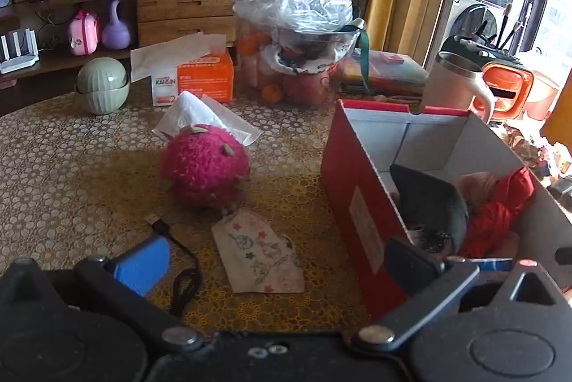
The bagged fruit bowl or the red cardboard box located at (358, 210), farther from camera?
I think the bagged fruit bowl.
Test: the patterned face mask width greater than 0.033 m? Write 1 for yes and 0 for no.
1
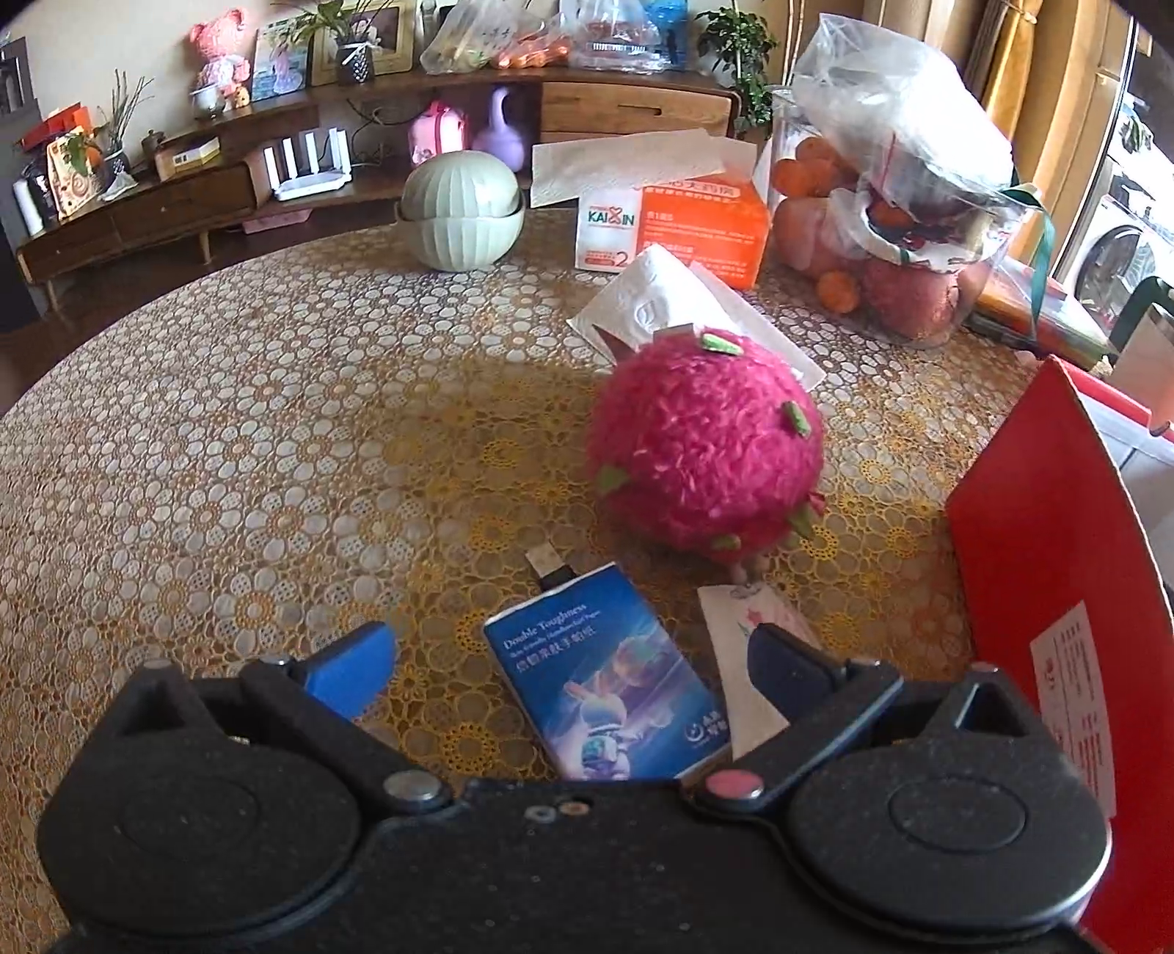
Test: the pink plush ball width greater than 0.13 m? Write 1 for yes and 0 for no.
0
